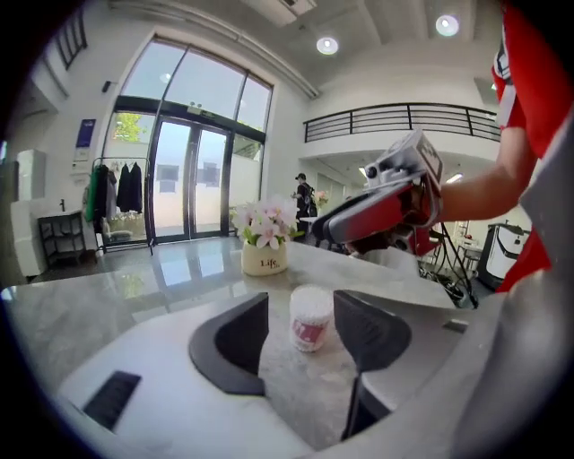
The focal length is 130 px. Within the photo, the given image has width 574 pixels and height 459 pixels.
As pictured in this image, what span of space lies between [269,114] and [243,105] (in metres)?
0.72

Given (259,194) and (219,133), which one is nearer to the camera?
(219,133)

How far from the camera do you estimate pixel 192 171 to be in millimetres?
2111

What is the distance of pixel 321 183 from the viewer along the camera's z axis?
5.04m

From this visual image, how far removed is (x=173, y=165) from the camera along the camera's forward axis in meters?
1.83

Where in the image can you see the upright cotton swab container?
(310, 318)

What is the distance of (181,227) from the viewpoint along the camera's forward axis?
7.063ft

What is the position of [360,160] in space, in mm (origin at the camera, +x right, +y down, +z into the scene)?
(1987, -1986, 3543)

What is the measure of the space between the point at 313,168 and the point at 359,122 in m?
2.06

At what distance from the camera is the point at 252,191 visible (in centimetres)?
315.0

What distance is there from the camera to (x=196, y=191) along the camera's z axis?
2255 mm

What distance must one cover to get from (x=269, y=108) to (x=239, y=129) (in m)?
1.12

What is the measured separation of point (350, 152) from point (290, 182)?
1.76 meters

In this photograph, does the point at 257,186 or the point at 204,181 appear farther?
the point at 257,186

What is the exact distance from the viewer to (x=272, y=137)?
2.93 m

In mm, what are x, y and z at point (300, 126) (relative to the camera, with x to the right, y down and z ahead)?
(211, -2981, 3495)

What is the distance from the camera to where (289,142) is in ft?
11.06

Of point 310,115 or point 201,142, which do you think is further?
point 310,115
